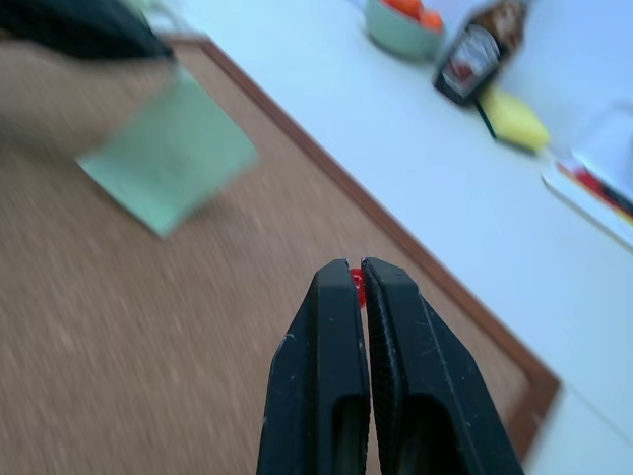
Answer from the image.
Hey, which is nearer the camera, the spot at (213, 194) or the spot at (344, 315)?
Looks like the spot at (344, 315).
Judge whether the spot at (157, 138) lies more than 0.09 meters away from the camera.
yes
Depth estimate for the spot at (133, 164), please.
0.212 meters.
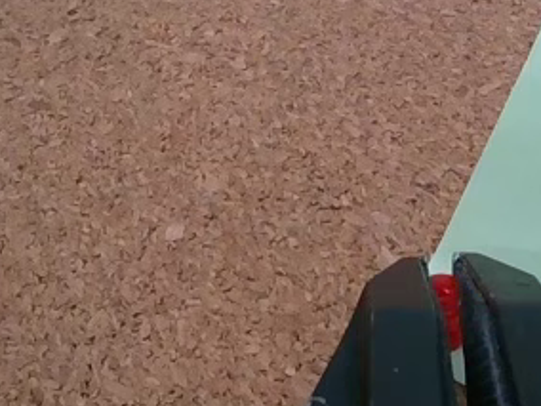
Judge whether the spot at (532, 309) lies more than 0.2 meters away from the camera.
no
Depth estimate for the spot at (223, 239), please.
0.124 meters.
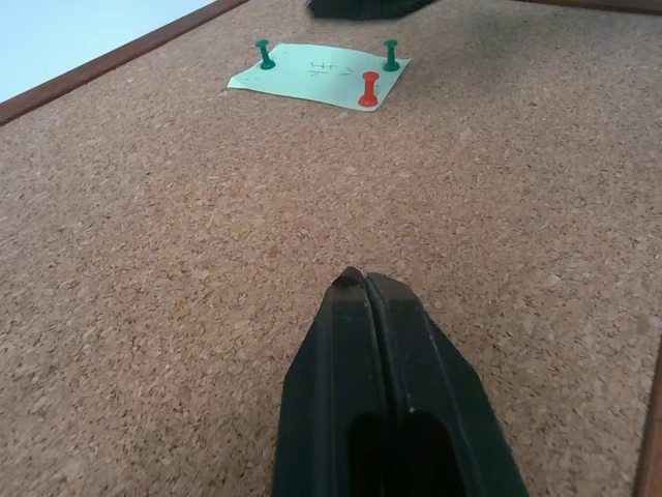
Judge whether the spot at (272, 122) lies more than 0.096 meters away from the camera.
yes
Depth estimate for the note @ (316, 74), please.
0.193 meters.
